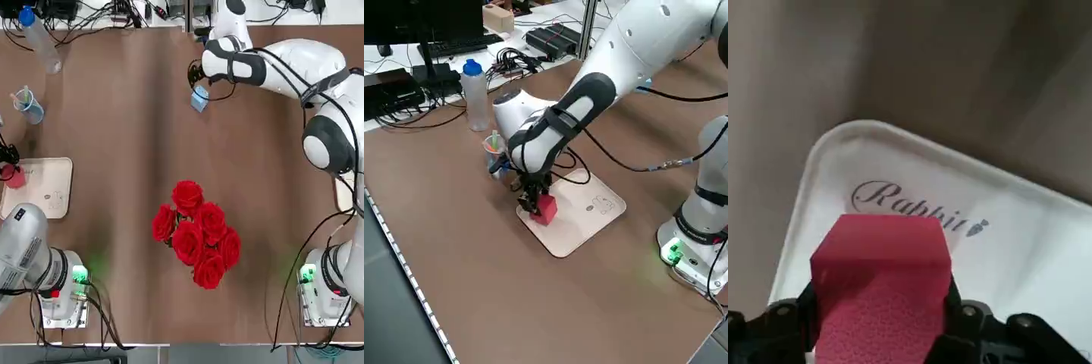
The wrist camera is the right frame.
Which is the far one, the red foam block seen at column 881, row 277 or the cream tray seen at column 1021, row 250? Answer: The cream tray.
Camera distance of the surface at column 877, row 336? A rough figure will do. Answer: 13 centimetres.
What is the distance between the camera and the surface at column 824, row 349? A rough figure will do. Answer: 13 centimetres.
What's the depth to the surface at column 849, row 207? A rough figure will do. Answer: 18 centimetres.
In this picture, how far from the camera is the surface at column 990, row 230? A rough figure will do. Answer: 19 centimetres.
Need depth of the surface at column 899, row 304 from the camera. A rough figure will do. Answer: 13 centimetres.
